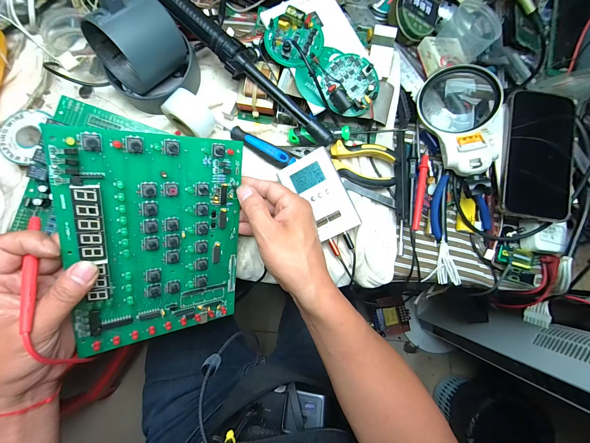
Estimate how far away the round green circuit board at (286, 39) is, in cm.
32.4
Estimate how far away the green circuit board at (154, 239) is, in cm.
27.5
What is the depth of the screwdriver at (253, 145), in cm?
35.8
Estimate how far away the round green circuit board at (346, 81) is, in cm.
32.9
